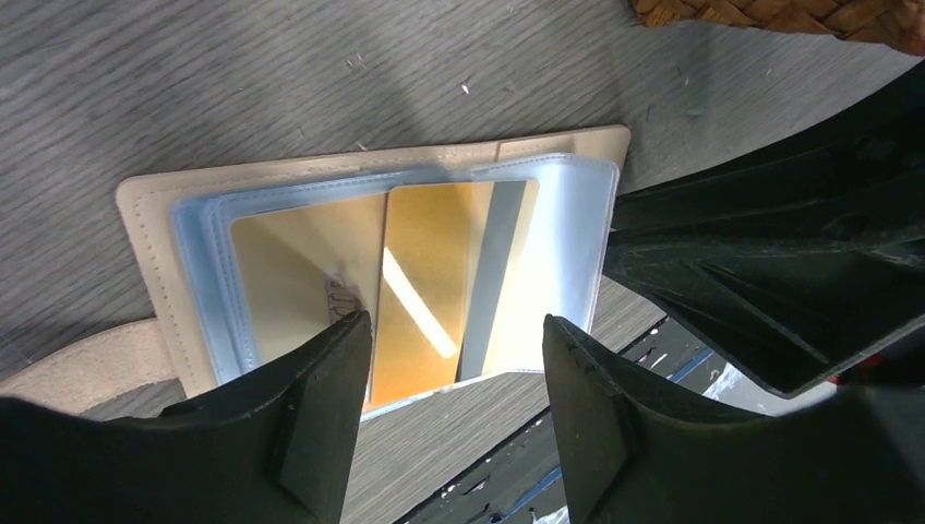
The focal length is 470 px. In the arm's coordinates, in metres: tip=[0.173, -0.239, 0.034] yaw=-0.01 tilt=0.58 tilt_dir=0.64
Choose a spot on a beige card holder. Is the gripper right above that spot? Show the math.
Beige card holder: at (148, 193)
Where the gripper would land: (433, 298)
Offset right in the picture: about -0.070 m
Offset up in the picture: about 0.048 m
Picture right, in the arm's axes = (cos(yaw), sin(yaw)) = (cos(-0.01), sin(-0.01)) = (1.000, -0.010)
Picture up, in the arm's axes = (-sin(yaw), cos(yaw)) = (0.010, 1.000)
Move = offset right * picture right + offset up * picture up = -0.070 * (1.000, -0.010) + 0.048 * (0.010, 1.000) = (-0.070, 0.049) m
Target = tip + move = (0.173, -0.239) + (-0.070, 0.049) = (0.103, -0.190) m
Distance to move = sqrt((-0.070)^2 + 0.049^2) = 0.085 m
Lined up (within 0.02 m)? 0.085 >= 0.02, so no
